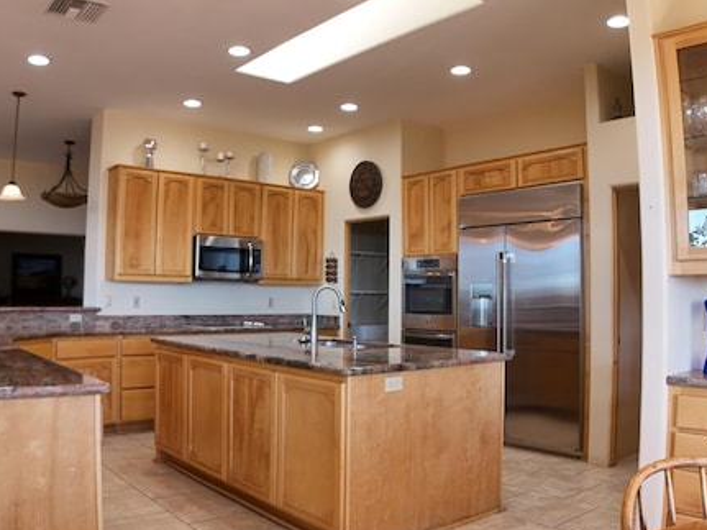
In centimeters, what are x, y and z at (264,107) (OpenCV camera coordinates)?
(-82, -146, 600)

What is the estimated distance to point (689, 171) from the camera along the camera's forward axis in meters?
3.00

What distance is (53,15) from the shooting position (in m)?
3.93

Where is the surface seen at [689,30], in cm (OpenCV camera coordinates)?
(153, -107, 300)

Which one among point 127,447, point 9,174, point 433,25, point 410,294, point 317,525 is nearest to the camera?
point 317,525

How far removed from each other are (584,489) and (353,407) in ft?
6.67

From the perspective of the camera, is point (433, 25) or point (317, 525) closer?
point (317, 525)

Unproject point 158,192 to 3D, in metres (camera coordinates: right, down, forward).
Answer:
(-1.85, -0.68, 6.10)

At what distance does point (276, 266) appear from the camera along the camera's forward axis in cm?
693

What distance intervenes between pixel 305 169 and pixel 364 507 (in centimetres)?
470

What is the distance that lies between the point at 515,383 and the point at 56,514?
12.5ft

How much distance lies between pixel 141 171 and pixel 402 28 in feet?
9.66

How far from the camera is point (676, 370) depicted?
3098mm

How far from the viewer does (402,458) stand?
3.25m

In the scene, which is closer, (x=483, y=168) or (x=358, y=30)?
(x=358, y=30)

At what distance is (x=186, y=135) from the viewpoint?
653cm

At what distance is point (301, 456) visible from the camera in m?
3.29

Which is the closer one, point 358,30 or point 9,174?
point 358,30

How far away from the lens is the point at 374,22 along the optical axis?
451 centimetres

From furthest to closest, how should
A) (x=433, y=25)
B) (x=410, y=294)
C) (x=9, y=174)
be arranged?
(x=9, y=174) > (x=410, y=294) > (x=433, y=25)

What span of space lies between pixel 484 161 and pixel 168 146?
308 cm

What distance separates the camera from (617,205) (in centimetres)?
486

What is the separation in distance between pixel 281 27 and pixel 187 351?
2.23 meters
